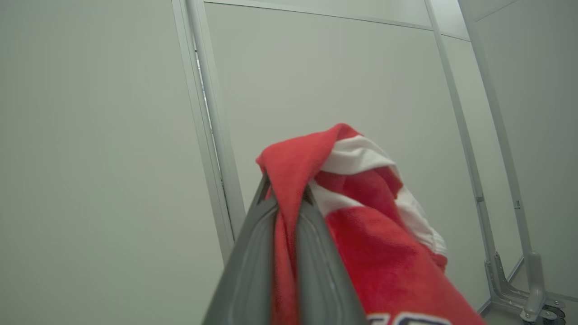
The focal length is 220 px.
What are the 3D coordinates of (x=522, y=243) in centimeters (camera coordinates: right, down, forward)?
(100.4, 37.3, 89.8)

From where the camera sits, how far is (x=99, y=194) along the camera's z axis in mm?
387

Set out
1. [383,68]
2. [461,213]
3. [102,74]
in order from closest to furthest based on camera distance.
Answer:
[102,74] < [383,68] < [461,213]

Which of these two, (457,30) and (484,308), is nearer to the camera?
(484,308)

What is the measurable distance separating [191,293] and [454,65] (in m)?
1.230

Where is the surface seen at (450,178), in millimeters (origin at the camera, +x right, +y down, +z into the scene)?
(655, 89, 880)

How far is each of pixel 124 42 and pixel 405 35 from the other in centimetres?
93.5

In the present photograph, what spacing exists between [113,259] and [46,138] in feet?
0.799

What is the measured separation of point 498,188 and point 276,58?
1.106 meters

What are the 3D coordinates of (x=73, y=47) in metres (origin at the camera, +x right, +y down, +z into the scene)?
(-0.415, -0.212, 0.399)

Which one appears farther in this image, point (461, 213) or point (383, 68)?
point (461, 213)

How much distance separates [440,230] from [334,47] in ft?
2.461

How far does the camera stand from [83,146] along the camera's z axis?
0.388m

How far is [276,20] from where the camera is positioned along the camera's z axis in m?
0.590

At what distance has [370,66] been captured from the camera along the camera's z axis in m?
0.740

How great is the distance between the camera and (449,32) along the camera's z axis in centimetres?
94.8

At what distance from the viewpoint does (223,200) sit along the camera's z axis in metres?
0.488

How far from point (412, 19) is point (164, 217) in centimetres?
110.1

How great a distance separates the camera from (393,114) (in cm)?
76.6

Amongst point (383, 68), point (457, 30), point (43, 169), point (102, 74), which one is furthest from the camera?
point (457, 30)

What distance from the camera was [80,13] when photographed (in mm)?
407

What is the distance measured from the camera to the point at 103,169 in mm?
396

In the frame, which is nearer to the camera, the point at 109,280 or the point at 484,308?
the point at 109,280
